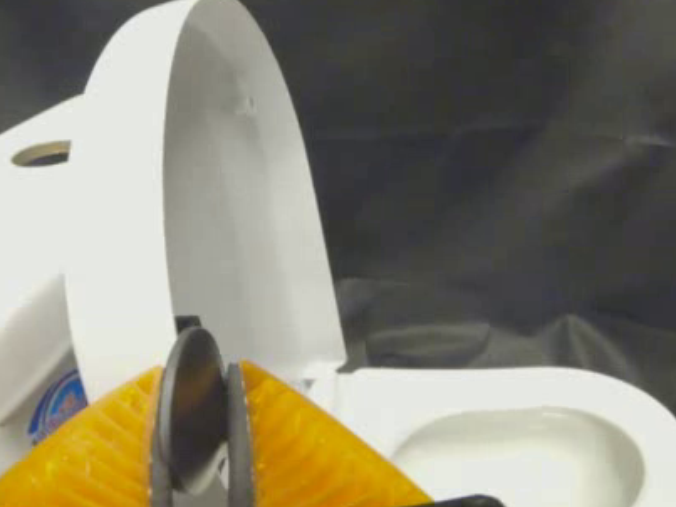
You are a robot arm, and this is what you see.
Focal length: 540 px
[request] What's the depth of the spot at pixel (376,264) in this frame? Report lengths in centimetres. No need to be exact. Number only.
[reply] 96
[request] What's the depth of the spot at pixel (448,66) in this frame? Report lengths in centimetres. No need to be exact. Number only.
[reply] 78
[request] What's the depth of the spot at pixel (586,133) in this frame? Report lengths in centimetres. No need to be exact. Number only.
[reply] 82
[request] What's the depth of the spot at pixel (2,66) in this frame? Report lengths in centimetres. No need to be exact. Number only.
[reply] 74
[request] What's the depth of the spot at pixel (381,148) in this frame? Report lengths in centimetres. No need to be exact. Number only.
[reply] 86
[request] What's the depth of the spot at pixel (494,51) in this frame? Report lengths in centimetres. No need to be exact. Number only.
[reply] 77
